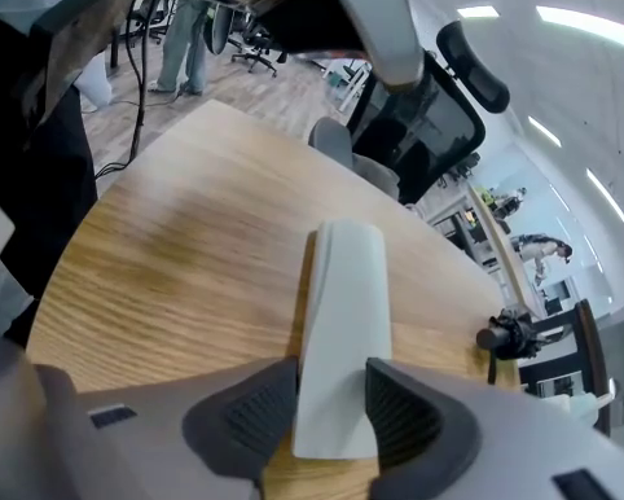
Input: In this picture, how far from the camera is the spot at pixel (225, 380)? (Unit: inches) Reply in plain English.
Output: The spot at pixel (225, 380) appears at a camera distance of 3 inches.
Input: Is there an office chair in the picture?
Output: Yes, there is.
Input: Of the spot at pixel (325, 91) and the spot at pixel (267, 251), which is a longer way from the camera? Reply in plain English.
Output: From the camera's viewpoint, the farther of the spot at pixel (325, 91) and the spot at pixel (267, 251) is the spot at pixel (325, 91).
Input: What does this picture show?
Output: A gripper's dark-padded jaws are around a long, pale object on a wooden table, with office chairs, people and other desks in the room behind.
Input: Between the case at (342, 305) and the spot at pixel (197, 356), which is further from where the shot was taken? Reply in plain English.
Output: Checking the spot at pixel (197, 356) against the case at (342, 305), the farther from the camera turns out to be the case at (342, 305).
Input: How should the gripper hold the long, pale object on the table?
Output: Close the jaws gently on its two long sides and keep it steady while lifting.
